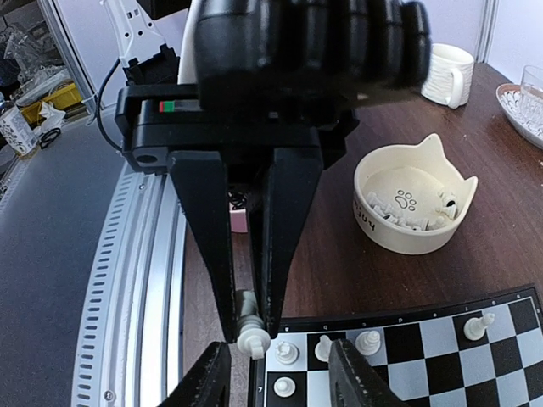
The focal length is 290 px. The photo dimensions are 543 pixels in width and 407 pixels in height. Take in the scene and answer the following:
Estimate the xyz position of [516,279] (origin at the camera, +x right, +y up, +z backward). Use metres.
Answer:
(0.251, -0.081, -0.220)

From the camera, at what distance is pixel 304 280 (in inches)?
10.46

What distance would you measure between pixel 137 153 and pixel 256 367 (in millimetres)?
186

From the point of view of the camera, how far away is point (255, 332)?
10.2cm

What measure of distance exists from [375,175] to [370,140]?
0.330 ft

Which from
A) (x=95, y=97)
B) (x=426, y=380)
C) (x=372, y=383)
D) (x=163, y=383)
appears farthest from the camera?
(x=95, y=97)

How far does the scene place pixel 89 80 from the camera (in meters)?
0.558

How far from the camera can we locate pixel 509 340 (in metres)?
0.172

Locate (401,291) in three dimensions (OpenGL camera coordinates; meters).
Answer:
(0.117, -0.083, -0.242)

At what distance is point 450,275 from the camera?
24.1 cm

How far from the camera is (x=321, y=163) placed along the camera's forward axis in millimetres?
108

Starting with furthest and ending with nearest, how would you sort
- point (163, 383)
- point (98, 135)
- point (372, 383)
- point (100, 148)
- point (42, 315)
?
point (98, 135), point (100, 148), point (42, 315), point (163, 383), point (372, 383)

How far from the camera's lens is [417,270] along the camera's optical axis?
0.828 feet

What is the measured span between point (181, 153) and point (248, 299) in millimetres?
64

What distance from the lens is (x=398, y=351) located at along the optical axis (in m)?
0.193

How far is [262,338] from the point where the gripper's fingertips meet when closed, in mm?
12

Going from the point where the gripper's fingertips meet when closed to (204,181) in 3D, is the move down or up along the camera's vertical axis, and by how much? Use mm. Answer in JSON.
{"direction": "up", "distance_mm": 62}

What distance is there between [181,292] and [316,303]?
0.440 ft

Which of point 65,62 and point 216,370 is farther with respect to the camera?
point 65,62

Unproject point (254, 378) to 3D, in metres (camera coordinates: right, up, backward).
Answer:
(-0.016, -0.139, -0.196)

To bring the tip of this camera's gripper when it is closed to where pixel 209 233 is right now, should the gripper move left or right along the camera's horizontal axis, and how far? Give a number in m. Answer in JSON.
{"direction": "left", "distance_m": 0.025}

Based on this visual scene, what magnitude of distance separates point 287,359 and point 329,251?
11.9 centimetres

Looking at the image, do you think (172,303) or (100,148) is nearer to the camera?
(172,303)

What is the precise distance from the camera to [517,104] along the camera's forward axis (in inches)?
14.64

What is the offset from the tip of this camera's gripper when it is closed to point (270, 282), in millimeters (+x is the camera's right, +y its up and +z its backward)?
(-4, 24, -15)

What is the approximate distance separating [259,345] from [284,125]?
3.31 inches

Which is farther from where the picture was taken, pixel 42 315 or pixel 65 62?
pixel 65 62
